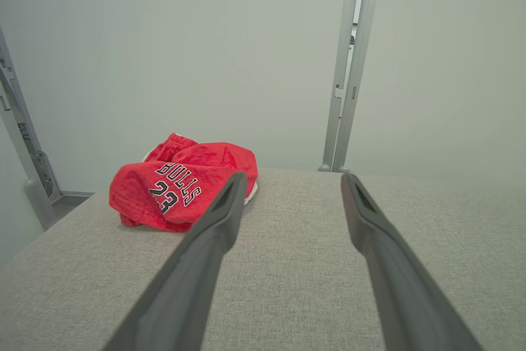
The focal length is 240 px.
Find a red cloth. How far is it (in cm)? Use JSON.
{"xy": [163, 190], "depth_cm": 29.2}
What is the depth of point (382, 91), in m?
0.714
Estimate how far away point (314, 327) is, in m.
0.209
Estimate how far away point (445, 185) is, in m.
0.477
